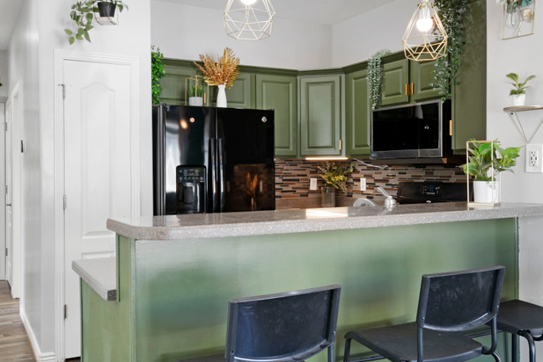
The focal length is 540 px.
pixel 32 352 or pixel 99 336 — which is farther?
pixel 32 352

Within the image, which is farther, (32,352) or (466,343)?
(32,352)

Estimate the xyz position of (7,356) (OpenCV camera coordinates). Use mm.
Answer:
(-1801, 1196, 3609)

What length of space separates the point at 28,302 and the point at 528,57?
12.4 feet

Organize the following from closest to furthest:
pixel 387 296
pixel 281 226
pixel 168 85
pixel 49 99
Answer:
pixel 281 226 < pixel 387 296 < pixel 49 99 < pixel 168 85

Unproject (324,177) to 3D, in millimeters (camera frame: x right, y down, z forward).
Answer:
(503, -39, 5207)

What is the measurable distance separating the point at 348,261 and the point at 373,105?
8.31ft

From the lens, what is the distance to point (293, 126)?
4.76 m

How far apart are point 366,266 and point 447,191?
1.98 m

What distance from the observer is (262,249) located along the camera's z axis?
180 centimetres

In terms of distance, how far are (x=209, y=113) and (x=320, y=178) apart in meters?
1.84

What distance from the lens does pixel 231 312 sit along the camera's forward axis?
129cm

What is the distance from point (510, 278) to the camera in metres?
2.39

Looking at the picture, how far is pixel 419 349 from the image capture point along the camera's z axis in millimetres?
1628

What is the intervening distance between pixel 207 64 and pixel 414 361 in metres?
3.16

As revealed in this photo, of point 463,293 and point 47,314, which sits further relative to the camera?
point 47,314

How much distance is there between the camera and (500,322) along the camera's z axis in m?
2.01

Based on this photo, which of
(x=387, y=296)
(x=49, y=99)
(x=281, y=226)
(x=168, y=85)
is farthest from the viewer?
(x=168, y=85)

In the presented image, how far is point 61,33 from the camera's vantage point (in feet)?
11.2

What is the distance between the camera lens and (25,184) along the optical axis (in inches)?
164

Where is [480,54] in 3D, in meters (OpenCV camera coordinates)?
(1.17, -0.71, 3.06)

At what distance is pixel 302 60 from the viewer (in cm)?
518

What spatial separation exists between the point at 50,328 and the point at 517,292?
2.76 m
